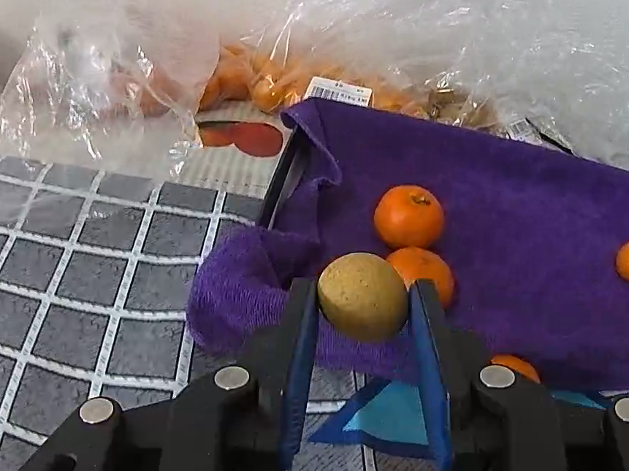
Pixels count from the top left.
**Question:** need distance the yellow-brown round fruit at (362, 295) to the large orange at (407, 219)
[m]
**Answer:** 0.155 metres

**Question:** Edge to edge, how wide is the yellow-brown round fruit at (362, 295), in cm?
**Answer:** 2.3 centimetres

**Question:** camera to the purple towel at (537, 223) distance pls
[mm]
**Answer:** 333 millimetres

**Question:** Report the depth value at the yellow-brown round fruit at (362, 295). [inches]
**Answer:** 4.3 inches

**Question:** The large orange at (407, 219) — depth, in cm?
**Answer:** 26.1 centimetres

